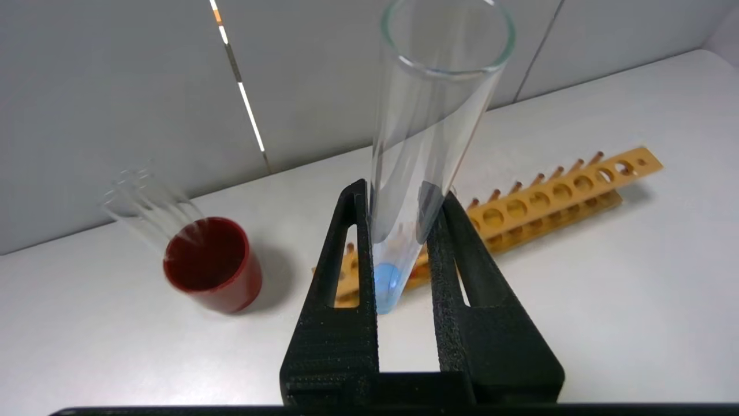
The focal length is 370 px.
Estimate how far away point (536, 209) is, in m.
0.40
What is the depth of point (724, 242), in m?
0.47
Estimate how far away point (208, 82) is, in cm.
38.0
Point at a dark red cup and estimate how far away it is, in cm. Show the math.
Position in the image: (211, 263)
Edges: (175, 235), (259, 290)
Span in pixels = sqrt((259 - 175)^2 + (290 - 235)^2) = 100 px
Physical span: about 10.5 cm
Distance = focal length * physical span / span in pixels = 370 * 10.5 / 100 = 38.9 cm
